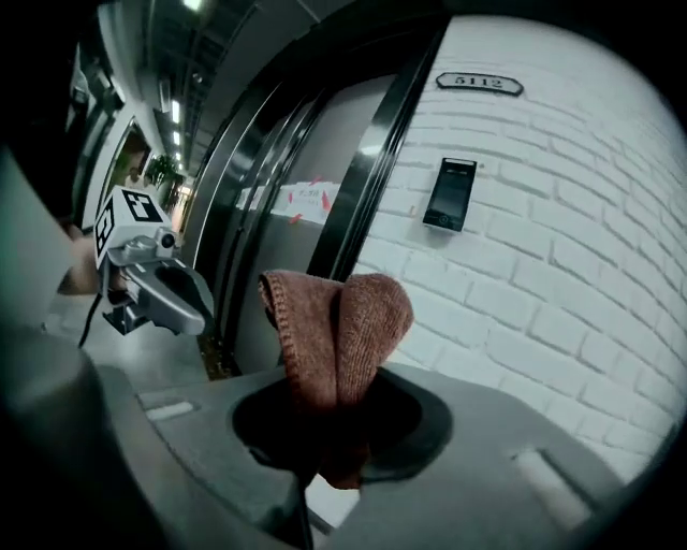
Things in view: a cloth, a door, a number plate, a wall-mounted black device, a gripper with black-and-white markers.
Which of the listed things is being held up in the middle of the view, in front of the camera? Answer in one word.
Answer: Cloth
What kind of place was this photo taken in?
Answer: It was taken in an indoor hallway beside a white brick wall.
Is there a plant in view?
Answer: Yes, down the hallway.
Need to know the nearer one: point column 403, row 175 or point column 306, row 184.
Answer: Point column 403, row 175.
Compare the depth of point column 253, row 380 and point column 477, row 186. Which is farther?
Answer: Point column 477, row 186.
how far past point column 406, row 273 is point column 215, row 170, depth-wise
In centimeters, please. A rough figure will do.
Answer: 113cm.
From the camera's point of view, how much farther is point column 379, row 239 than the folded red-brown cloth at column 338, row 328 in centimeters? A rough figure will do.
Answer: 26cm.
